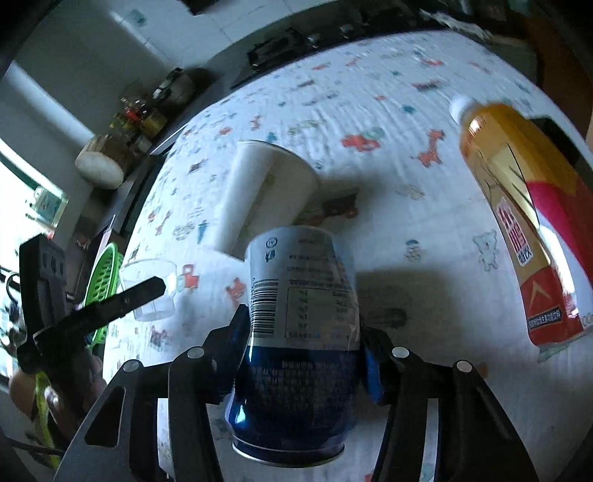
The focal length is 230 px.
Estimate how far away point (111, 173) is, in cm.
75.1
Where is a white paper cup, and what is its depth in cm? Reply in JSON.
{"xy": [270, 186], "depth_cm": 15.6}
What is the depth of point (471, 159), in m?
0.109
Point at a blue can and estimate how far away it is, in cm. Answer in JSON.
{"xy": [289, 414], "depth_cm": 6.9}
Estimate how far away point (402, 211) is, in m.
0.154
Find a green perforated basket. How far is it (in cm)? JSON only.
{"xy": [102, 287], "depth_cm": 48.5}
